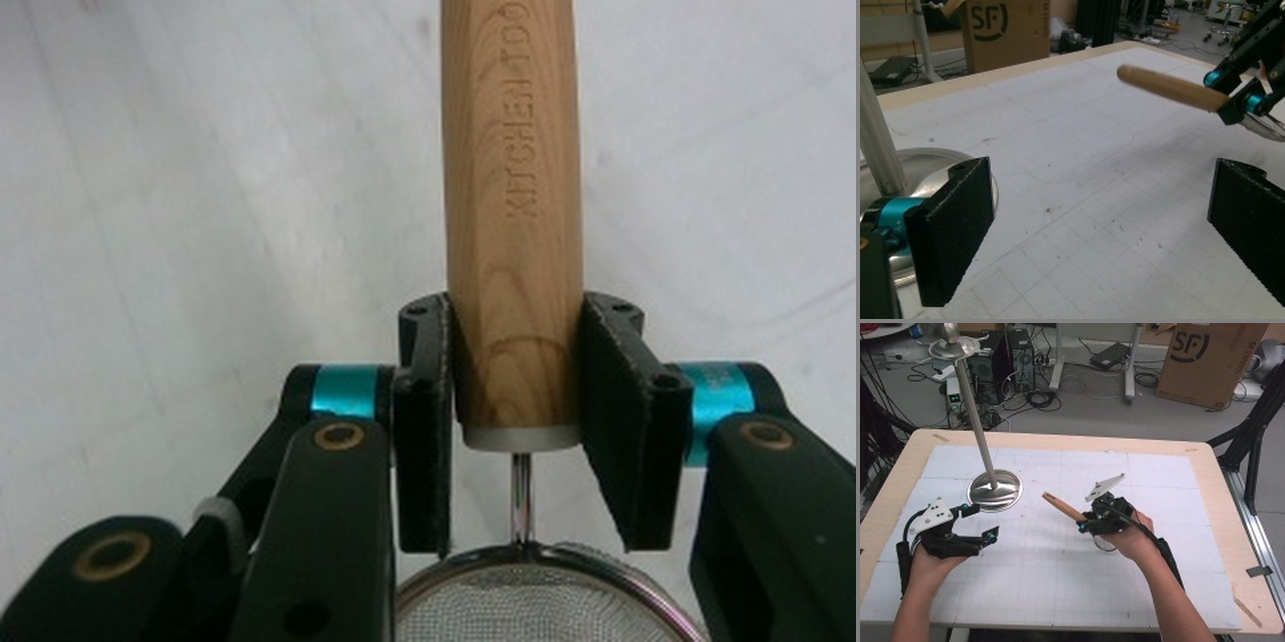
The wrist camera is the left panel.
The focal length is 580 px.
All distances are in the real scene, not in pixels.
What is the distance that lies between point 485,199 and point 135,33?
0.208 meters

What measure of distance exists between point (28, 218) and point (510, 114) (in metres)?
0.185

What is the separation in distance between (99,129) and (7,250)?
5.3 cm

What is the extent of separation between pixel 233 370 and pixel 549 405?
11.3 centimetres

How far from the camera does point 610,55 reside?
0.213m

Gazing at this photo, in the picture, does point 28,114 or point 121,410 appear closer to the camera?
point 121,410

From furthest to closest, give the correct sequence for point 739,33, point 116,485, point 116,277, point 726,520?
point 739,33
point 116,277
point 116,485
point 726,520

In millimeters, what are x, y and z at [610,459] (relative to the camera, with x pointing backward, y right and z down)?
(-82, 26, 20)

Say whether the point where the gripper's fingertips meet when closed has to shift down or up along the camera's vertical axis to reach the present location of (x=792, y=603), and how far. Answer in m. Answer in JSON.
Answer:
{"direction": "down", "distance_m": 0.018}

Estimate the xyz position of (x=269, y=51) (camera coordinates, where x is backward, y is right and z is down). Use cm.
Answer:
(-22.5, -6.1, -10.3)

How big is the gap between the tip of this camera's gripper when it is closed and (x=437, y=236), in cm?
8.4

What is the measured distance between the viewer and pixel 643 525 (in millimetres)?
74

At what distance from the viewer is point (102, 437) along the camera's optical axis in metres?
0.171

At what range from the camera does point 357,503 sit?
5.7 centimetres

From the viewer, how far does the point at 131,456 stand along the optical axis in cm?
16.9

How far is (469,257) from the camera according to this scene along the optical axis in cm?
9.7

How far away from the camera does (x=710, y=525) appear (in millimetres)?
70

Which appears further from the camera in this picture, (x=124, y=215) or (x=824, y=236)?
(x=124, y=215)

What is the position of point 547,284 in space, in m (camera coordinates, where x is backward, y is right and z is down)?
(-0.093, 0.019, -0.006)

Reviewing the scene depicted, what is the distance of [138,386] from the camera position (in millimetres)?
177

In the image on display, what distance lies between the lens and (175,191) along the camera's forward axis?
20.2cm

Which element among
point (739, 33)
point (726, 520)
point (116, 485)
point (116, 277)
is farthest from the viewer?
point (739, 33)

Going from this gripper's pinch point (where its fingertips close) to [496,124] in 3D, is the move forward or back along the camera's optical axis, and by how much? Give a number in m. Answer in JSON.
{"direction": "back", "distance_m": 0.019}

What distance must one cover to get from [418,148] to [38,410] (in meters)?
0.144

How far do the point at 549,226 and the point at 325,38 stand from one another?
17.4 cm

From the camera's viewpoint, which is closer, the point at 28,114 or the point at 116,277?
the point at 116,277

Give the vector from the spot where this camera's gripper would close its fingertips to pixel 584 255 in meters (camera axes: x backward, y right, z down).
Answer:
(-0.070, 0.036, -0.027)
